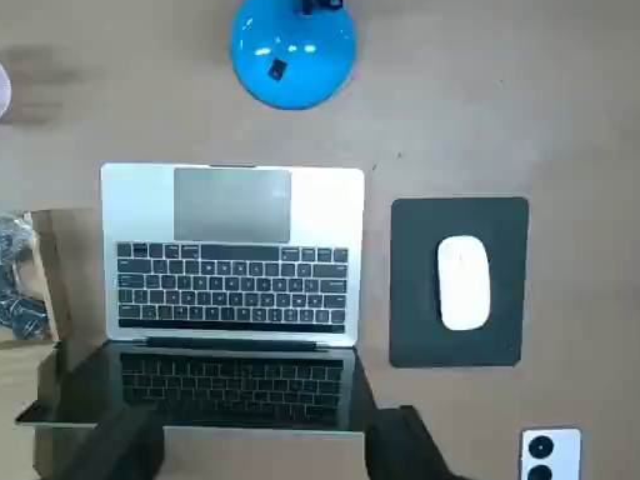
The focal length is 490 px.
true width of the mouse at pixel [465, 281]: 5.7 cm
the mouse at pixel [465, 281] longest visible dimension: 11.1 cm
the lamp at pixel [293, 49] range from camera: 53.7 cm
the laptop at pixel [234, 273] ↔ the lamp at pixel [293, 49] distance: 26.2 cm
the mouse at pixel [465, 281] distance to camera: 55.6 cm
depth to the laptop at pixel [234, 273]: 57.5 cm
